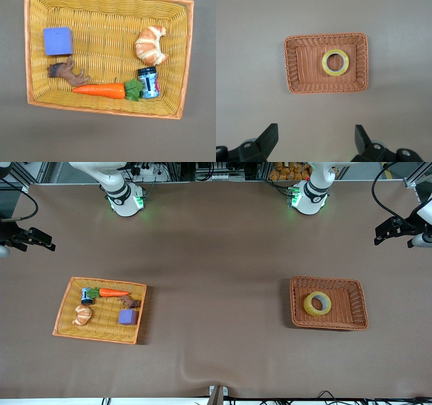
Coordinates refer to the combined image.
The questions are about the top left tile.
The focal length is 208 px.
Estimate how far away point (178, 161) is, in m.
0.606
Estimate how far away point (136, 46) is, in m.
0.520
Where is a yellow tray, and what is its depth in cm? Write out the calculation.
Pixel: (186, 52)
Opposite edges: (25, 45), (190, 59)
Size in the image = √((190 − 25)² + (59 − 45)²) = 166 px
Real size ≈ 39.9 cm
Depth = focal length × real size ÷ size in the image = 208 × 39.9 ÷ 166 = 50.0 cm
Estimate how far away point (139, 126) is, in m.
0.590
